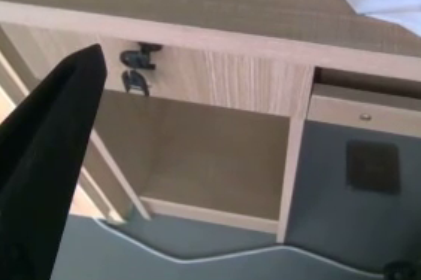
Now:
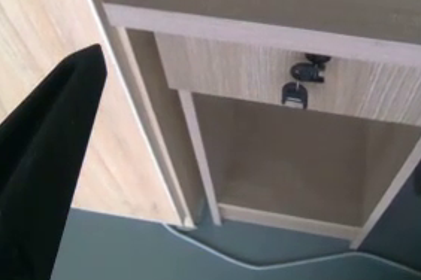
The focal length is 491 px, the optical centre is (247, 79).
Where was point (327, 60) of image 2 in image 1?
[159, 48]
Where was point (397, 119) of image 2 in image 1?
[251, 108]
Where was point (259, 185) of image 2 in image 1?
[182, 179]
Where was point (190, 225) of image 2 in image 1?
[118, 219]
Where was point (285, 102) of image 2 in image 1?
[129, 89]
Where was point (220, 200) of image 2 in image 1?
[141, 194]
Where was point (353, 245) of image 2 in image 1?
[278, 238]
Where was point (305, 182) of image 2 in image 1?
[228, 176]
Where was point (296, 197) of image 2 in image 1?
[218, 191]
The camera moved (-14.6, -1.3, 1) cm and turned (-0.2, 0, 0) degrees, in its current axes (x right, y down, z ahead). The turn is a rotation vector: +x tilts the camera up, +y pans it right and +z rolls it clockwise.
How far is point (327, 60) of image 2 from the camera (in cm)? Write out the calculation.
Match in image 1: (159, 48)
Lens distortion: small
Corrected for the turn = (159, 48) rotated by (0.2, 0, 0) degrees = (159, 46)
Parallax in x = 159 - 327 = -168 px
Pixels from centre = 159 - 247 = -88 px
Depth = (focal length × move right - pixels from centre × move ahead) / parallax = (491 × (-14.6) - (-88) × 1) / (-168) = (-7168.6 - (-88)) / (-168) = -7080.6 / (-168) = 42.1 cm
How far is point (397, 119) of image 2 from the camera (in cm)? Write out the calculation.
Match in image 1: (251, 108)
Lens distortion: small
Corrected for the turn = (251, 108) rotated by (0.2, 0, 0) degrees = (251, 106)
Parallax in x = 251 - 397 = -146 px
Pixels from centre = 251 - 247 = 4 px
Depth = (focal length × move right - pixels from centre × move ahead) / parallax = (491 × (-14.6) - 4 × 1) / (-146) = (-7168.6 - 4) / (-146) = -7172.6 / (-146) = 49.1 cm
